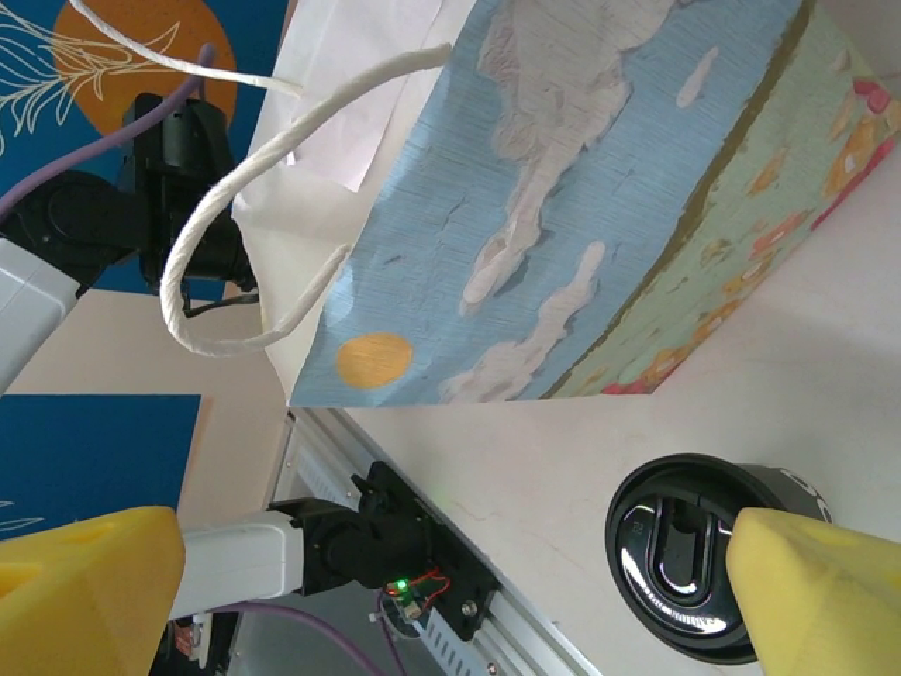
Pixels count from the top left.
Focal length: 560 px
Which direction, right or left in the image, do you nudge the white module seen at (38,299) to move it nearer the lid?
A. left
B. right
B. right
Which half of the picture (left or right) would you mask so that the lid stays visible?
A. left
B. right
A. left
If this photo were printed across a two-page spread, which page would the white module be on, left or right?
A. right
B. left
B. left
